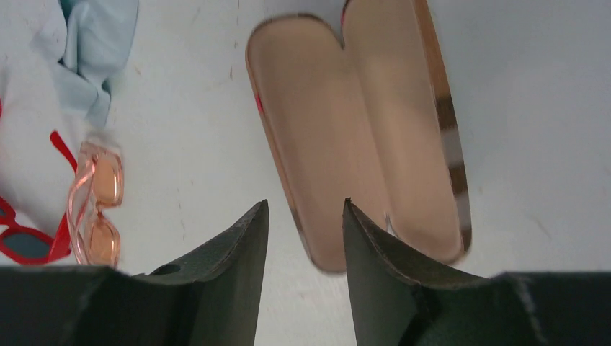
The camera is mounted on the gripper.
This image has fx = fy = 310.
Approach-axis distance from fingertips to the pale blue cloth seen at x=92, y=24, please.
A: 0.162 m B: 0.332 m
A
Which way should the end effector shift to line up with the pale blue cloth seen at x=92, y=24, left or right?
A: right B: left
B
